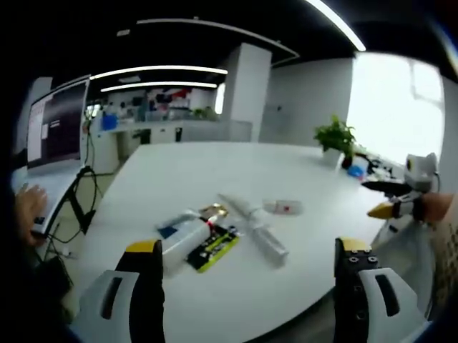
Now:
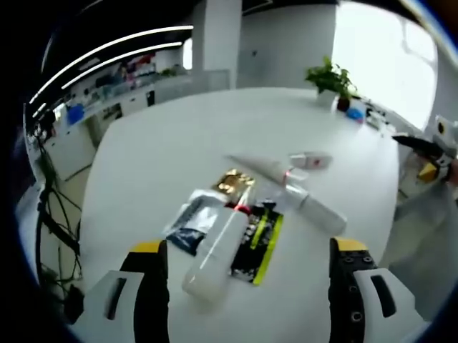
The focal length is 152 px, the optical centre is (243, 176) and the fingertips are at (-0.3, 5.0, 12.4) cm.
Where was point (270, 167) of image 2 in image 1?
[242, 205]
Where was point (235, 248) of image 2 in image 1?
[195, 246]
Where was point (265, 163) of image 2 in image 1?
[240, 202]
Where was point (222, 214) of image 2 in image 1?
[196, 223]
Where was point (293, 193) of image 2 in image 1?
[251, 224]
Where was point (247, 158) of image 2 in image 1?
[230, 197]
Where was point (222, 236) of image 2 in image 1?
[191, 236]
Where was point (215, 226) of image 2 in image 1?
[187, 226]
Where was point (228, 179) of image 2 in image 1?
[212, 208]
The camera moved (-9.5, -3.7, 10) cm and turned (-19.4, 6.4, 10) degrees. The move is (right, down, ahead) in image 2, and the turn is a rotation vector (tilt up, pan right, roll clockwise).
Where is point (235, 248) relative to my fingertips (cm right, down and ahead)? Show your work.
Same point in image 1: (195, 246)
Lens distortion: too large to triangulate
Depth ≈ 16.6 cm
Right of the camera ≈ -0.9 cm
Down from the camera ≈ 8.6 cm
Offset = (right, down, depth) − fingertips = (-0.9, 8.6, 16.6) − (-0.3, 5.0, 12.4) = (-0.6, 3.6, 4.2) cm
Is that point where the fingertips would close? no
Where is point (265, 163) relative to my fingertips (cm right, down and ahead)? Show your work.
Same point in image 1: (240, 202)
Lens distortion: small
With the camera's turn undone = (240, 202) rotated by (19.4, -6.4, -10) degrees = (223, 152)
Shift in x = 223 − 265 = -42 px
Pixels from centre = 223 − 243 = -20 px
Depth = (focal length × move right − pixels from centre × move ahead) ÷ shift = (152 × (-9.5) − (-20) × 10) ÷ (-42) = (-1444 − (-200)) ÷ (-42) = -1244 ÷ (-42) = 29.6 cm
Right of the camera = (x − centre x) × depth ÷ focal length = (265 − 243) × 29.6 ÷ 152 = 4.3 cm
Down from the camera = (y − centre y) × depth ÷ focal length = (163 − 176) × 29.6 ÷ 152 = -2.5 cm
Offset = (right, down, depth) − fingertips = (4.3, -2.5, 29.6) − (-0.3, 5.0, 12.4) = (4.6, -7.5, 17.2) cm
Is that point where the fingertips would close? no
